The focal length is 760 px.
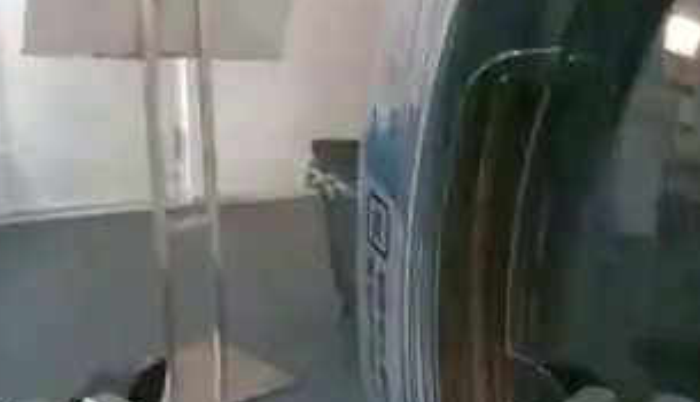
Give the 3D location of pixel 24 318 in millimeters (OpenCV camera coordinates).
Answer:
(-861, 308, 1956)

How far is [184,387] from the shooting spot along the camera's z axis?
1555 millimetres

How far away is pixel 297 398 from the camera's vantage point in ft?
5.036

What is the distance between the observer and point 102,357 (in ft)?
5.674

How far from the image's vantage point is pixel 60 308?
204.5 centimetres

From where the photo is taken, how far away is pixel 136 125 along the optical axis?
3.241 meters

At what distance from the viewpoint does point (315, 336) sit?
6.191 feet

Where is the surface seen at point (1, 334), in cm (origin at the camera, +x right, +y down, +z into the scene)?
(-86.9, 33.1, 184.1)

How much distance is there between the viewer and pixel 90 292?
2.188m

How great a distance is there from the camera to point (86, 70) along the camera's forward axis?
3.104 m

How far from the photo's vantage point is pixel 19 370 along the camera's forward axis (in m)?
1.629
